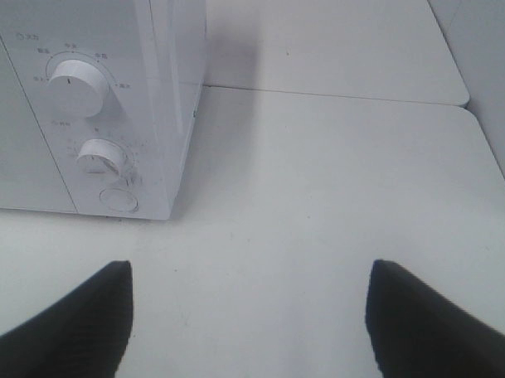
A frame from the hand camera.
In image terms, to be aligned with the gripper, the round button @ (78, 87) must travel to the right.
The answer for where the numbered dial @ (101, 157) is vertically in the image relative to the microwave @ (94, 82) is down.
In image coordinates, the microwave @ (94, 82) lies on the following side of the gripper: left.
To come in line with the gripper, the numbered dial has to travel across the image to the right.
Vertical direction in the photo, the round button to the numbered dial: down.
